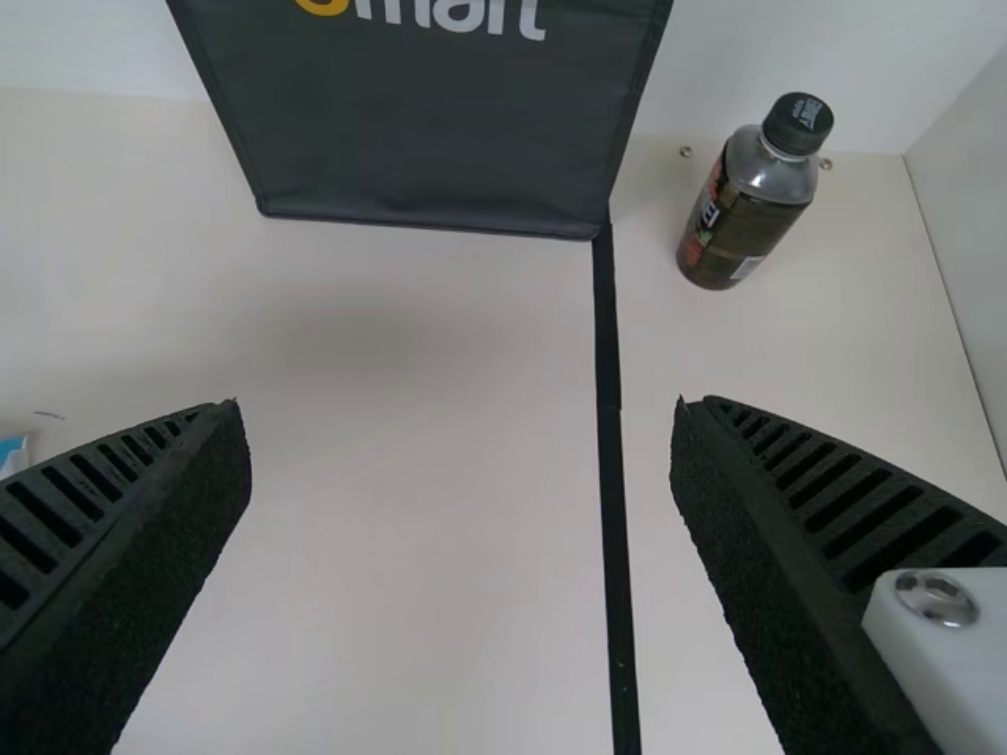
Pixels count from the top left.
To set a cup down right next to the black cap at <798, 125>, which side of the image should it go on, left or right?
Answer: right
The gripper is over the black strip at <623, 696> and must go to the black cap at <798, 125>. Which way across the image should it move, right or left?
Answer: right
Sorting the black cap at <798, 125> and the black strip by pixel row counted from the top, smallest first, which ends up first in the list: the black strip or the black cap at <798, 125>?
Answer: the black cap
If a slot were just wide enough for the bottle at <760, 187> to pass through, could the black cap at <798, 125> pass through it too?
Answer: yes
